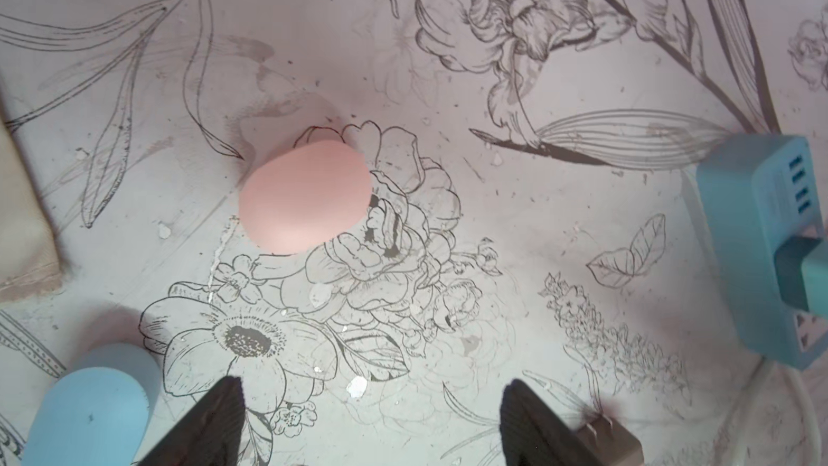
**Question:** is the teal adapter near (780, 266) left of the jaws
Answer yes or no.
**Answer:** No

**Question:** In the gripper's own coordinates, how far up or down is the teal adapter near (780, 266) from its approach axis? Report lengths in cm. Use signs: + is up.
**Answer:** -4.9

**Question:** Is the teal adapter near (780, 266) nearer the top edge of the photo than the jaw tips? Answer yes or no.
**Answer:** Yes

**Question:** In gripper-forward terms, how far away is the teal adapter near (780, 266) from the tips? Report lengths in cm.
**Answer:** 11.9

